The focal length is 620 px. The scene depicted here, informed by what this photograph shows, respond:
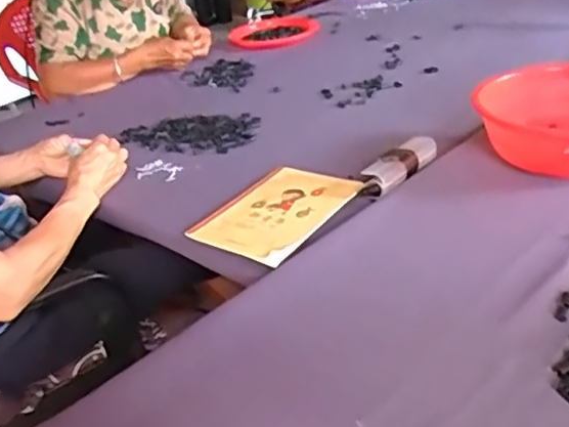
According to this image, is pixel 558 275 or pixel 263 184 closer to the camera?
pixel 558 275

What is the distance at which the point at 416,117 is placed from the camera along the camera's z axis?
111.6cm

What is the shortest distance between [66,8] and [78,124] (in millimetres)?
358

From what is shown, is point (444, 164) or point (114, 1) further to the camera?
point (114, 1)

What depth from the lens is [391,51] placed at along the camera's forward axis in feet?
4.79

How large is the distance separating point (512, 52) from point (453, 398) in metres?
1.04

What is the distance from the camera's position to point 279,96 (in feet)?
4.24

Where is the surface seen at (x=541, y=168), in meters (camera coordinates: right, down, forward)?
(0.353, -0.062, 0.860)

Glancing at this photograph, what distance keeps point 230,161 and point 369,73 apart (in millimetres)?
445

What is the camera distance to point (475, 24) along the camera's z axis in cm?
159.3

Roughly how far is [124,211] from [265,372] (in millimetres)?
493

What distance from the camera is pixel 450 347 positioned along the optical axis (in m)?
0.57

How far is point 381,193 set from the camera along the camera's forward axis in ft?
2.72

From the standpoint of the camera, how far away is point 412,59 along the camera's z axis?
1396 mm

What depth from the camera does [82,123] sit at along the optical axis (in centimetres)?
130.2

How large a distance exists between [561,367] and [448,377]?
95 mm

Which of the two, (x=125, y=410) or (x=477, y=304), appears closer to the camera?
(x=125, y=410)

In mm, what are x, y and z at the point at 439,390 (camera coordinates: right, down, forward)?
(131, 149, 526)

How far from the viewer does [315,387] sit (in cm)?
54.1

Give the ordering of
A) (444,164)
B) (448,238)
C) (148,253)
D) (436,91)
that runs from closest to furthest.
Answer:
(448,238) < (444,164) < (148,253) < (436,91)

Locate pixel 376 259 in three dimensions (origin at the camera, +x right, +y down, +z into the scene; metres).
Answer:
(0.102, 0.051, 0.697)

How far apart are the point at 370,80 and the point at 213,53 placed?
0.49m

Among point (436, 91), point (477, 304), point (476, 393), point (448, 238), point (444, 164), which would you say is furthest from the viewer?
point (436, 91)
